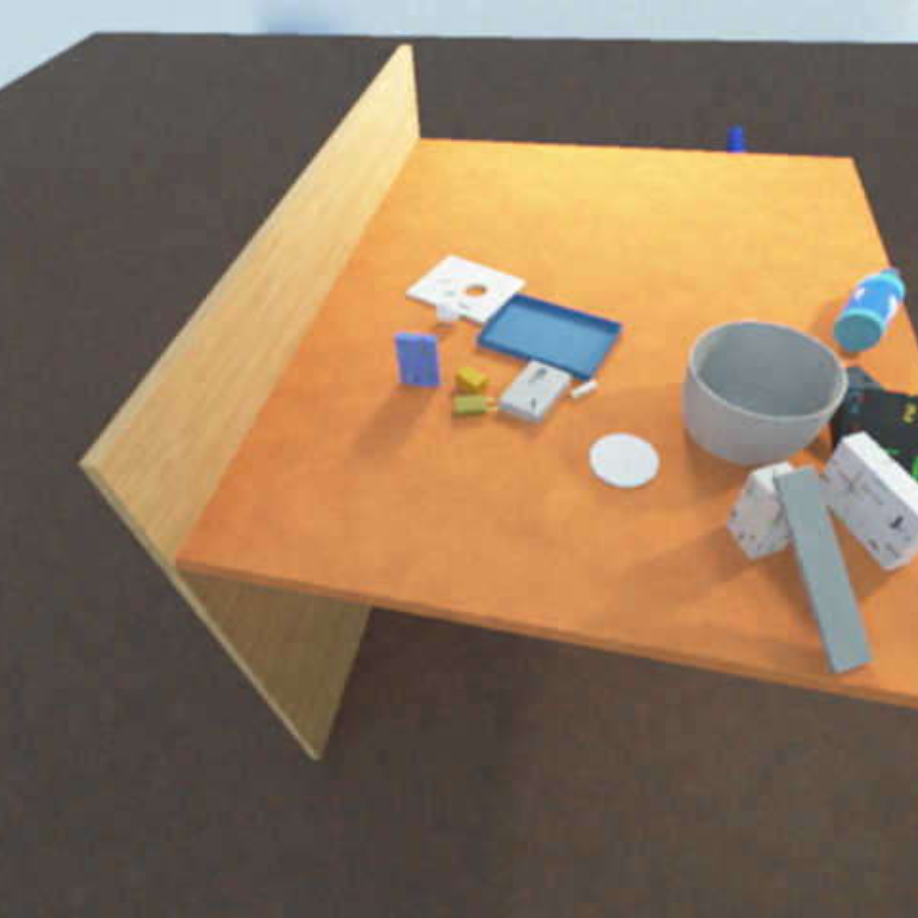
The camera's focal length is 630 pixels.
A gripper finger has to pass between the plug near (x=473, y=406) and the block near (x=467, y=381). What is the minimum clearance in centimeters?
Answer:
0.9
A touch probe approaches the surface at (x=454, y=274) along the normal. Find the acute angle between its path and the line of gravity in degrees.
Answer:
2
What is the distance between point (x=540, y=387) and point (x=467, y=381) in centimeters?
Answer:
10.9
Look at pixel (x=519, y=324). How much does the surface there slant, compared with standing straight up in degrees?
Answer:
90
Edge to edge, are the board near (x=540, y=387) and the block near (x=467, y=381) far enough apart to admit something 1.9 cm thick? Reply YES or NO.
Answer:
YES
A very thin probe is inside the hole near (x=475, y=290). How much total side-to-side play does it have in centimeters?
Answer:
4.4
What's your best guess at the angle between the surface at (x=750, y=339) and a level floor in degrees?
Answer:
88
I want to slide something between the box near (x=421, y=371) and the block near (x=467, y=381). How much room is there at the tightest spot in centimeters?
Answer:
2.4
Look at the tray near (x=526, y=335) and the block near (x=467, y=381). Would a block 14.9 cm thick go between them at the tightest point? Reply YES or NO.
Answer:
NO
